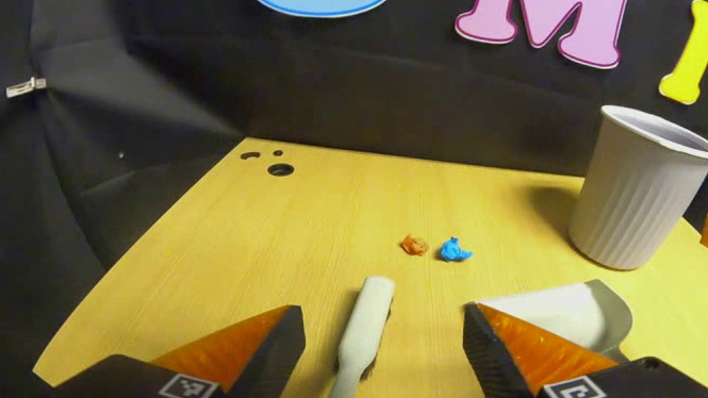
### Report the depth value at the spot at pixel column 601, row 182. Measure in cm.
40.4 cm.

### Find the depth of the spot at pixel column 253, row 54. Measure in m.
0.581 m.

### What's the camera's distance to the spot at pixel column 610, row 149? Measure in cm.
37.5 cm.

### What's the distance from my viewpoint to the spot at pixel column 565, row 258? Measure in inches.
18.0 in.

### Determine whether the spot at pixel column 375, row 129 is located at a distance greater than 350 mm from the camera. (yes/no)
Yes.

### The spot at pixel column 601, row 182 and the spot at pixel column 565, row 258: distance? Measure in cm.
14.6 cm.

